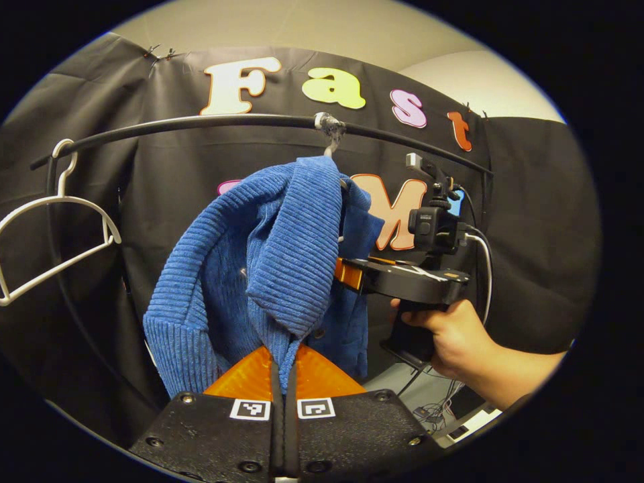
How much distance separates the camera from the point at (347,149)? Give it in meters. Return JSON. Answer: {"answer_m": 0.624}
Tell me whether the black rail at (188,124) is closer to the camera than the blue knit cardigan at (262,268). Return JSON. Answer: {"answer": false}
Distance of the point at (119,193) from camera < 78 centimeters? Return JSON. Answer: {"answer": true}
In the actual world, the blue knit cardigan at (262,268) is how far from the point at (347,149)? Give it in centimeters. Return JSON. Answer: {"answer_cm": 63.3}
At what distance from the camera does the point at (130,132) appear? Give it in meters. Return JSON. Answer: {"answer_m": 0.130}
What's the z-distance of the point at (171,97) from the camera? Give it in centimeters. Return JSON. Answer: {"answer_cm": 41.8}
